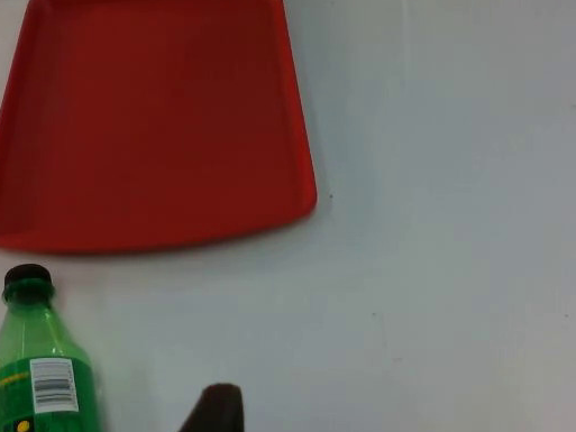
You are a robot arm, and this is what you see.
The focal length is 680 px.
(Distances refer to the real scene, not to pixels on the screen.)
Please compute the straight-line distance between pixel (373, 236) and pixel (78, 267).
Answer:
About 21.7 cm.
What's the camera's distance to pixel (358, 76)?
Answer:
About 63.6 cm.
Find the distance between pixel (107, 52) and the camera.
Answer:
About 67.0 cm.
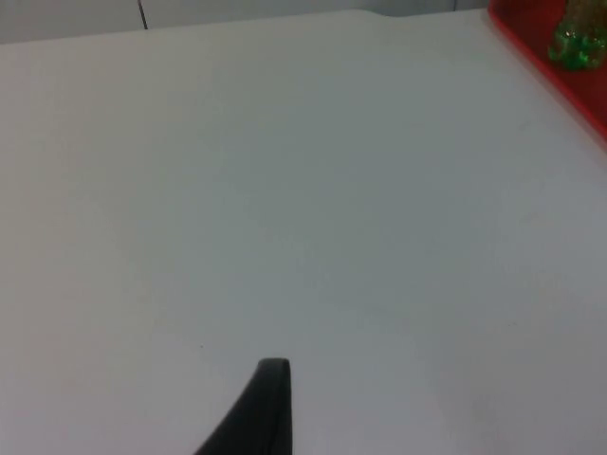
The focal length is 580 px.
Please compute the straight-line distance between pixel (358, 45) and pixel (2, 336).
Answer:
About 49.5 cm.
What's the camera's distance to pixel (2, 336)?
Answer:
About 45.2 cm.
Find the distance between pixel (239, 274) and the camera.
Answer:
About 48.5 cm.
